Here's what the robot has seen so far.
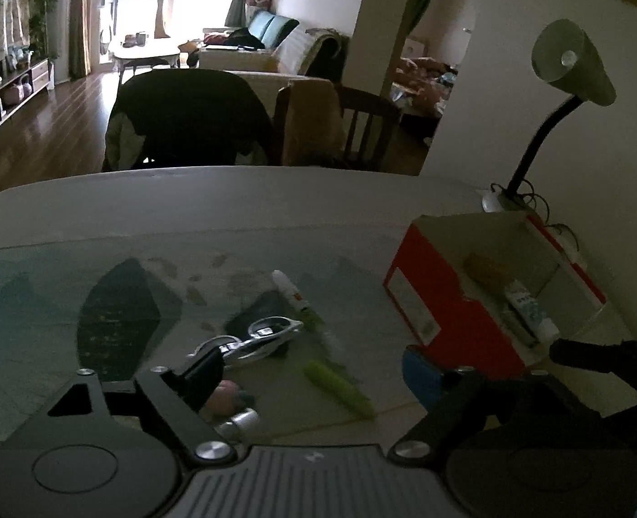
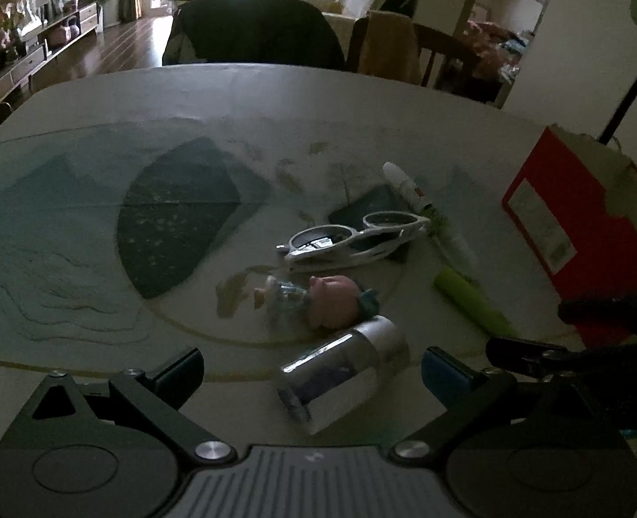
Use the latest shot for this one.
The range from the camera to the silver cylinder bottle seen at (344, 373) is 15.8 cm.
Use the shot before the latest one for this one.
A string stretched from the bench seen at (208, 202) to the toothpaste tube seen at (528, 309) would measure 49.0 cm.
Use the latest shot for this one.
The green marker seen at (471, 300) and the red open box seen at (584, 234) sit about 13.7 cm from each other.
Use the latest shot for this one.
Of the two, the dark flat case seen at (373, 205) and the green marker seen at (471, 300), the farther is the dark flat case.
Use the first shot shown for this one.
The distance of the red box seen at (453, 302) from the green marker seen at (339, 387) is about 14.2 cm.
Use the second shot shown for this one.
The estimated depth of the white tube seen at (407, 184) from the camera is 29.5 cm.
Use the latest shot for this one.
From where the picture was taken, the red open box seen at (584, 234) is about 23.4 cm away.
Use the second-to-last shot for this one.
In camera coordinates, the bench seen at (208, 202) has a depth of 48.8 cm.
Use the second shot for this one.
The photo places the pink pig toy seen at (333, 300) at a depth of 18.6 cm.
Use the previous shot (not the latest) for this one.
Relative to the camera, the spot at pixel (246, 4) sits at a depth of 333.4 cm.
